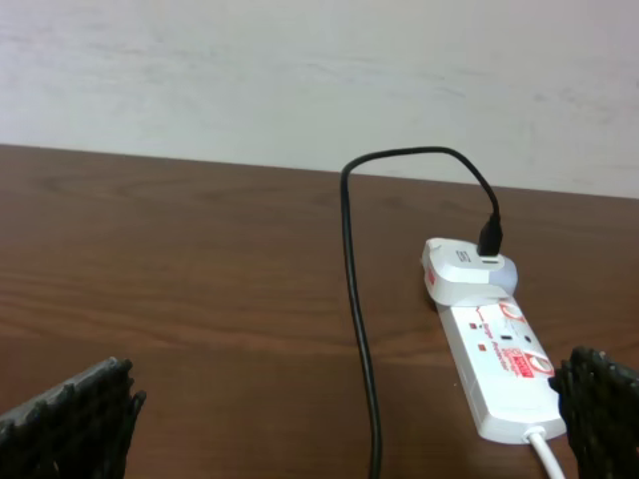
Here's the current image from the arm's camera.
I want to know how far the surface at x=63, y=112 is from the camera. 58.6 cm
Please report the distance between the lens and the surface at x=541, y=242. 49.6 cm
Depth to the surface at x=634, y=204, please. 61.5 cm
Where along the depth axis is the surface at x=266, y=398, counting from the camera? 28.9 cm
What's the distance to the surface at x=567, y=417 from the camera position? 8.5 cm
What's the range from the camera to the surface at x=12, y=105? 58.3 cm
